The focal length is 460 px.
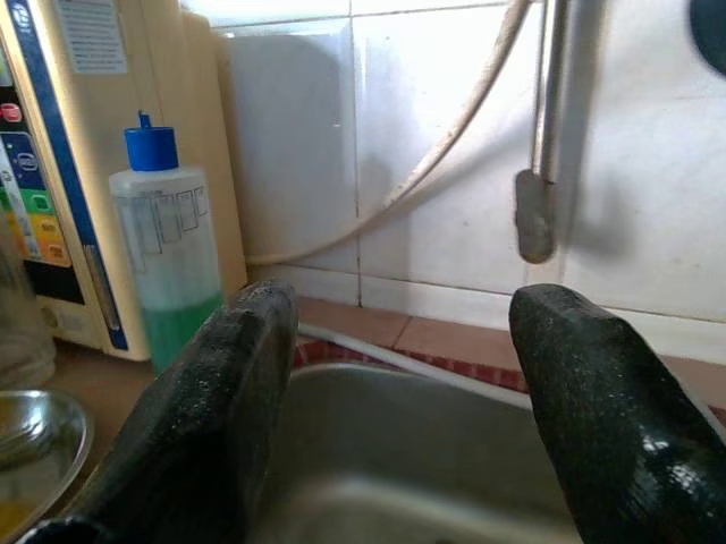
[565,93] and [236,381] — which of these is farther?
[565,93]

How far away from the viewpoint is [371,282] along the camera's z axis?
46.7 cm

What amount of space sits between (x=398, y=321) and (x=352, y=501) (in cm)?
17.5

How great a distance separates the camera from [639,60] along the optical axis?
32.5 cm

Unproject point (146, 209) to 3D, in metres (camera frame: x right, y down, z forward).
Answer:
(-0.137, -0.035, 0.285)

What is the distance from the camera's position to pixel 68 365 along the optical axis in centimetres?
38.1

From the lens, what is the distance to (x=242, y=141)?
18.22 inches

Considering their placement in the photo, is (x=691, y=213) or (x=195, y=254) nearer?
(x=195, y=254)

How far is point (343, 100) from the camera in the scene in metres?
0.412

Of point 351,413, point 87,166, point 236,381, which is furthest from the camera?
point 351,413

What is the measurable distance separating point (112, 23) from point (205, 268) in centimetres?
17.2

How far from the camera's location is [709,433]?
5.5cm

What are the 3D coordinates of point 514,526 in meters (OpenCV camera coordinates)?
(0.131, 0.228, 0.390)

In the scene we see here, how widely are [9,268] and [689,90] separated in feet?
1.723

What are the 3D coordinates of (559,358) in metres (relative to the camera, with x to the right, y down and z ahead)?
(0.034, 0.016, 0.077)

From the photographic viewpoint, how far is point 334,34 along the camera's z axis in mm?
396

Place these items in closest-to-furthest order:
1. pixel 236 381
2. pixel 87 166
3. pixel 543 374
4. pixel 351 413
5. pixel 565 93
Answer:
pixel 236 381
pixel 543 374
pixel 87 166
pixel 565 93
pixel 351 413

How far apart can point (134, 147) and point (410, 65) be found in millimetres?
228

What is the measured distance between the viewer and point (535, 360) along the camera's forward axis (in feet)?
0.287

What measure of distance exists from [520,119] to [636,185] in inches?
4.11

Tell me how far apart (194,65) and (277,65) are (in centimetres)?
8.0

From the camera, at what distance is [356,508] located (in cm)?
42.2

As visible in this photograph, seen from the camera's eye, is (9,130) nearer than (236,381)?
No
